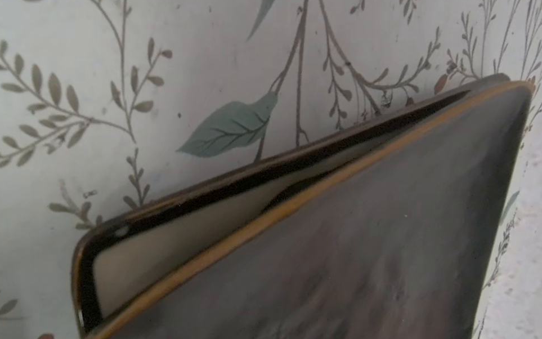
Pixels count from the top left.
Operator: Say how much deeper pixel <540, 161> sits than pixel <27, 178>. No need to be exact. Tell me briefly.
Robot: Approximately 0.27 m.
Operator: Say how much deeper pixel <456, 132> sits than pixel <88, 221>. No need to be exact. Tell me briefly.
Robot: Approximately 0.06 m.
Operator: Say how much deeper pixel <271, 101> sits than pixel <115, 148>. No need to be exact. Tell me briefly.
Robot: Approximately 0.04 m.
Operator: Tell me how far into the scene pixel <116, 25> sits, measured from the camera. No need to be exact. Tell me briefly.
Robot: Pixel <116, 25> sits about 0.09 m away.
